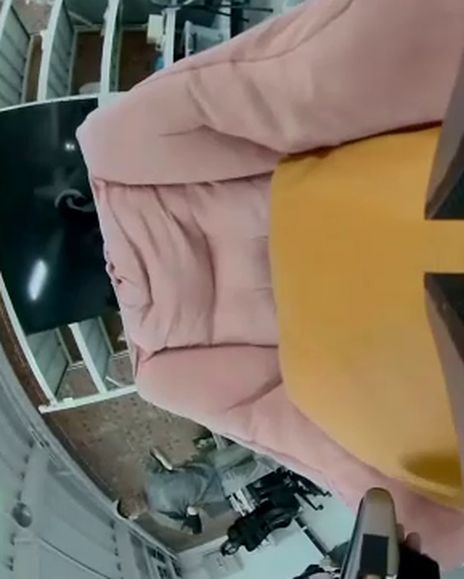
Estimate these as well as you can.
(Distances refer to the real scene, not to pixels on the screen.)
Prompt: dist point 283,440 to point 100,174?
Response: Approx. 58.5 cm.

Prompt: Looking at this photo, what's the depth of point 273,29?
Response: Approx. 14.0 cm.

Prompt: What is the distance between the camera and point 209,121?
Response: Approx. 25.8 cm.

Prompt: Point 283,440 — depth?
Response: Approx. 38.8 cm.

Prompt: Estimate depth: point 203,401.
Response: Approx. 49.5 cm.

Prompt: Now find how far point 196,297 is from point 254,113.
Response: Approx. 36.2 cm.

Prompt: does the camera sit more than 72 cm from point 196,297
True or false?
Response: False.

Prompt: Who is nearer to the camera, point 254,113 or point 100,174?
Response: Point 254,113.

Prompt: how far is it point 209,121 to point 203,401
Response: Approx. 48.7 cm.

